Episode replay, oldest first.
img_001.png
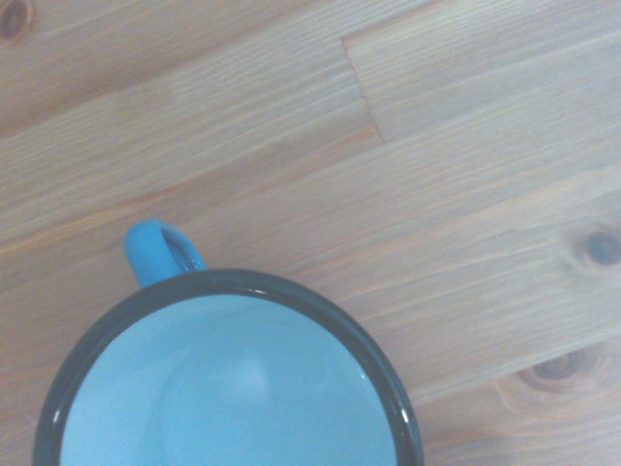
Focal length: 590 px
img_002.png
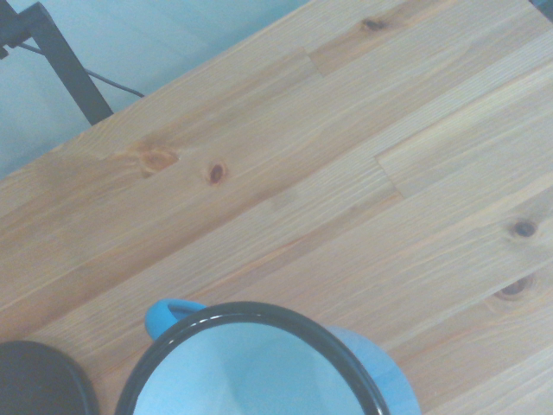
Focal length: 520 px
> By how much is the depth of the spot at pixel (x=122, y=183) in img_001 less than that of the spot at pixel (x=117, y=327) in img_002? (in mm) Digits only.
197
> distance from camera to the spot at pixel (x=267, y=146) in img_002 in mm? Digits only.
456
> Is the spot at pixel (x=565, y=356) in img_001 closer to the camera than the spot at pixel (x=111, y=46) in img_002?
Yes.
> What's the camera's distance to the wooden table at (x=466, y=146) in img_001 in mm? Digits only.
219
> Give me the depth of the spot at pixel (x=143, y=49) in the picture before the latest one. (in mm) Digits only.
237
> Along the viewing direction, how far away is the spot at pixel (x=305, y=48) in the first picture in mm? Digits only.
230
